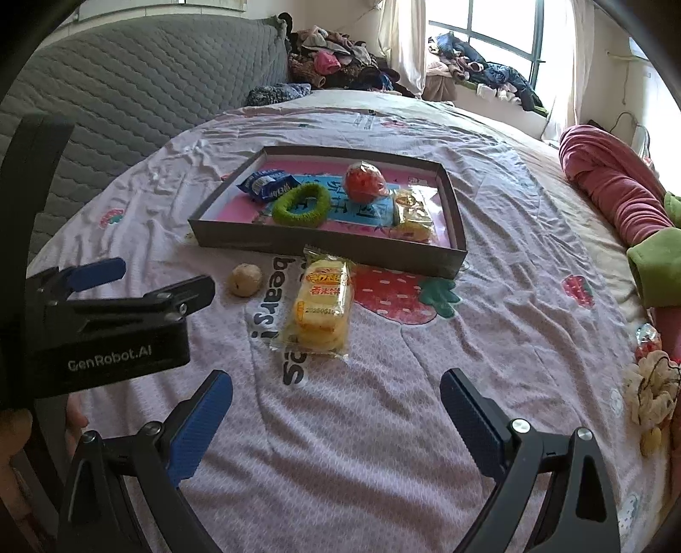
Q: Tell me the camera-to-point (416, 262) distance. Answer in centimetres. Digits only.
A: 24.3
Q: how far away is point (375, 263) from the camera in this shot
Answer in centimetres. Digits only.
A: 25.4
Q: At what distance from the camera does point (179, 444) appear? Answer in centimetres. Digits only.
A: 6.2
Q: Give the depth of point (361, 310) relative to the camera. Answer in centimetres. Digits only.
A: 21.9
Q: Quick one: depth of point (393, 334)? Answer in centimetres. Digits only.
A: 20.0
